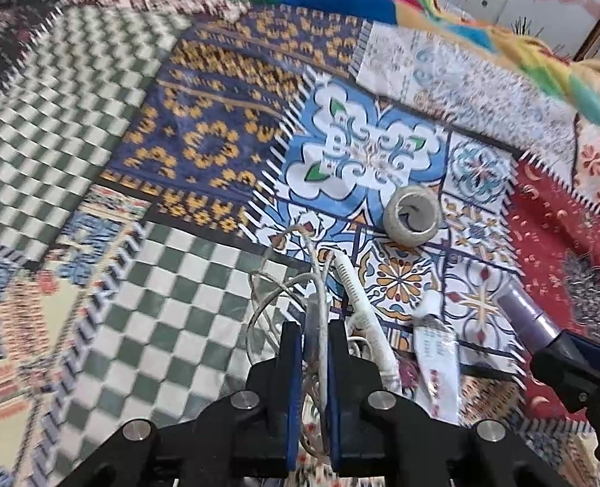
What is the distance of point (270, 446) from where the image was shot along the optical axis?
0.068 meters

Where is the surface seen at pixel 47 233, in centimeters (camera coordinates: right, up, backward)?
(-16.7, 0.6, -18.8)

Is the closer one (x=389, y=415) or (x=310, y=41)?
(x=389, y=415)

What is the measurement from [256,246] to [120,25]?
264 mm

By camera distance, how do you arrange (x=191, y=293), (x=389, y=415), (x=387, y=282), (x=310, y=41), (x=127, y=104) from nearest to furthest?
1. (x=389, y=415)
2. (x=191, y=293)
3. (x=387, y=282)
4. (x=127, y=104)
5. (x=310, y=41)

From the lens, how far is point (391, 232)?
0.720ft

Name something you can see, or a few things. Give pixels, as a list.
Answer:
- white earphone cable (267, 297)

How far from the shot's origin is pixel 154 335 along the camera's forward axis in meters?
0.170

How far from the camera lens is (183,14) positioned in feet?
0.915

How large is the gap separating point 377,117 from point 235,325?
0.683ft

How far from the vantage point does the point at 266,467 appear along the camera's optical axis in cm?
6.5

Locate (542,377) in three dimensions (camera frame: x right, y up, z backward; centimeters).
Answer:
(12.8, -7.1, -14.4)

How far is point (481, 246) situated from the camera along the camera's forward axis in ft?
0.800

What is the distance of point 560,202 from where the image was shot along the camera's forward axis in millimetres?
278

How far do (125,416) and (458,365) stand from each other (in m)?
0.183

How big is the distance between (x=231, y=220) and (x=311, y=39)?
0.663 ft

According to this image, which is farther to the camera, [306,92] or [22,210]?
[306,92]

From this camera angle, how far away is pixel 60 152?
0.724ft
